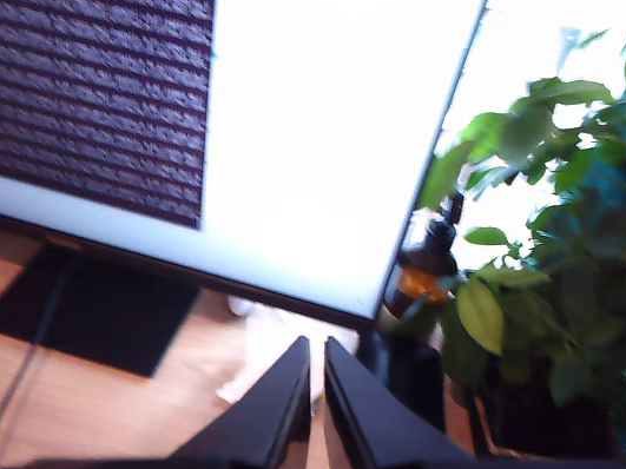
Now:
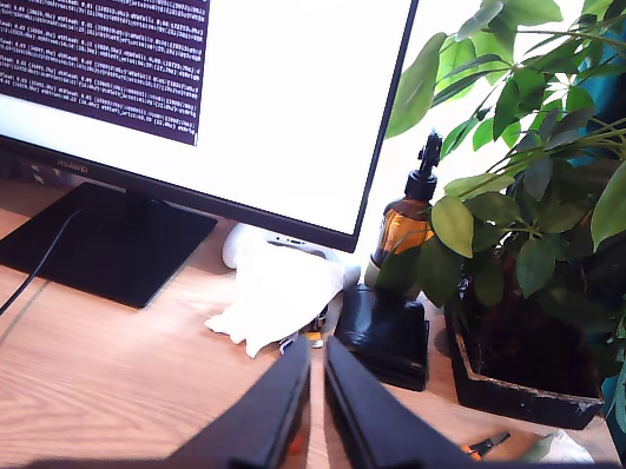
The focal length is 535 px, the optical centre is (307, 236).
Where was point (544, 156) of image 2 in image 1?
[585, 263]
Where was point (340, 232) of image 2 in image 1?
[359, 317]
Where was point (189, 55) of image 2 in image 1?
[189, 144]
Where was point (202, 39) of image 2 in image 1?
[203, 129]
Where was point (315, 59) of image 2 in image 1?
[333, 155]
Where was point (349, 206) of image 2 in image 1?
[369, 293]
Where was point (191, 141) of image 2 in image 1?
[194, 224]
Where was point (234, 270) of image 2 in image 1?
[242, 318]
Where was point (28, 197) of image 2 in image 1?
[12, 240]
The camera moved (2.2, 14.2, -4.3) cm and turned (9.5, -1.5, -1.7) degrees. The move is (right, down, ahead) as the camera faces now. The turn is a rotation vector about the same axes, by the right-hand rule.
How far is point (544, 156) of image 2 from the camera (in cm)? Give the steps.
Match in image 1: (585, 263)
Lens distortion: small
With the camera's turn undone = (585, 263) rotated by (-9.5, 1.5, 1.7) degrees = (608, 363)
Shift in y = 363 - 156 = 207 px
Pixels from centre = 363 - 236 = 127 px
Depth = (focal length · move down - pixels from centre · move ahead) / shift = (535 · 14.2 - 127 · (-4.3)) / 207 = (7597 - (-546.1)) / 207 = 8143.1 / 207 = 39.3 cm
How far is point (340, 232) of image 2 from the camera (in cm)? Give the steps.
Match in image 1: (359, 317)
Lens distortion: small
With the camera's turn undone = (359, 317) rotated by (-9.5, 1.5, 1.7) degrees = (372, 413)
Shift in y = 413 - 232 = 181 px
Pixels from centre = 413 - 236 = 177 px
Depth = (focal length · move down - pixels from centre · move ahead) / shift = (535 · 14.2 - 177 · (-4.3)) / 181 = (7597 - (-761.1)) / 181 = 8358.1 / 181 = 46.2 cm
